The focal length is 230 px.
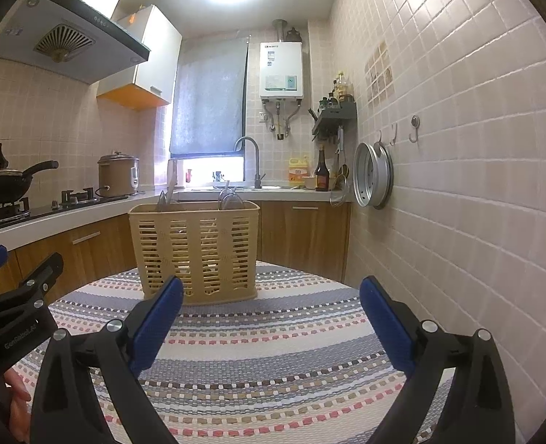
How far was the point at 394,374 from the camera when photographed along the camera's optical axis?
18.1 centimetres

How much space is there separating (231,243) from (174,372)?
18.9cm

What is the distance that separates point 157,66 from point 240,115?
2.650 feet

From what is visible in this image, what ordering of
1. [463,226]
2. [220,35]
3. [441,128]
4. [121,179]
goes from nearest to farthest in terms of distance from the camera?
[463,226]
[441,128]
[121,179]
[220,35]

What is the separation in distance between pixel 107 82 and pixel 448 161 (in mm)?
1780

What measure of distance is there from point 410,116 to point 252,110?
1.443 m

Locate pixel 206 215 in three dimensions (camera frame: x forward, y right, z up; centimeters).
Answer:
(28.8, -8.8, 0.9)

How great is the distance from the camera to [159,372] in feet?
0.587

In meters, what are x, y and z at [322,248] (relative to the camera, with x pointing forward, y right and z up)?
(1.306, 0.292, -0.158)

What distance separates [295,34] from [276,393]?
2.234 metres

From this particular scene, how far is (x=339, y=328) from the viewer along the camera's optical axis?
277 mm

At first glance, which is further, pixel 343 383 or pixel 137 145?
pixel 137 145

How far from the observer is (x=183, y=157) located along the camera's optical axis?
1810mm

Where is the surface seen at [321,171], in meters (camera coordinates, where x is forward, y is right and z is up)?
(1.254, 0.276, 0.291)

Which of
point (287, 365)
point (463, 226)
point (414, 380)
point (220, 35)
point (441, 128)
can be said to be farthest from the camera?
point (220, 35)

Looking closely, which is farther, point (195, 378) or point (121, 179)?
point (121, 179)

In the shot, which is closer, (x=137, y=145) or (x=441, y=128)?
(x=441, y=128)

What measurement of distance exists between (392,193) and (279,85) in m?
1.305

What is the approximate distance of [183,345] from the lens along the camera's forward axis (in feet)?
0.753

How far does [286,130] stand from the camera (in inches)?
67.46

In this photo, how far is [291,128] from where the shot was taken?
67.37 inches

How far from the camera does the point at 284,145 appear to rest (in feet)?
5.726

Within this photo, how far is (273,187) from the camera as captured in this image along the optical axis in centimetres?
173.7
